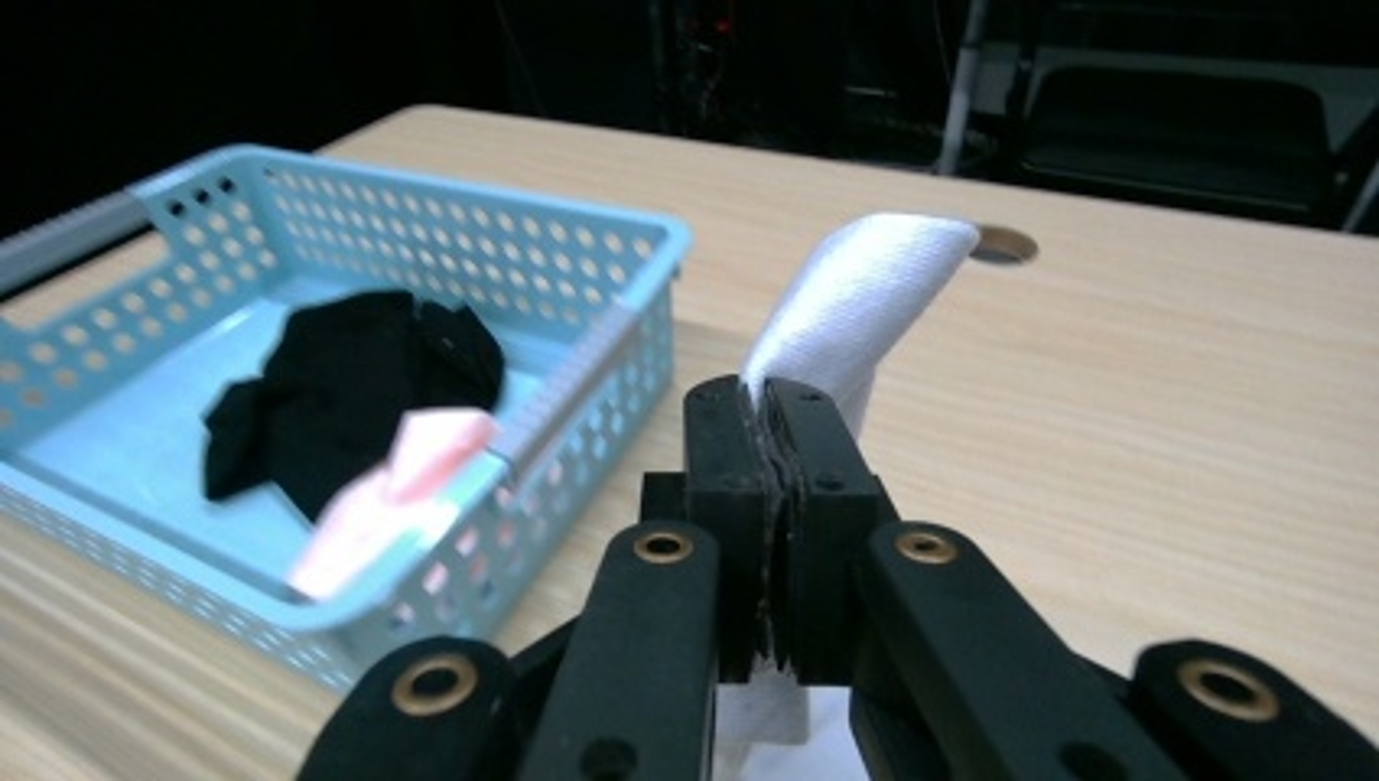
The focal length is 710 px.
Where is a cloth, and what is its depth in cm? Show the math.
Pixel: (382, 356)
Edge pixels: (206, 477), (470, 311)
Apparent size = sqrt((470 - 206)^2 + (477 - 311)^2) = 312 px
Physical size ≈ 13.6 cm
Distance = focal length * physical size / apparent size = 710 * 13.6 / 312 = 30.9 cm
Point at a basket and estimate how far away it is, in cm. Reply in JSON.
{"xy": [291, 229], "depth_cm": 41.7}
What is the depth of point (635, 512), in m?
0.292
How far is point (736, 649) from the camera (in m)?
0.082
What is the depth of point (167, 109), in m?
1.139
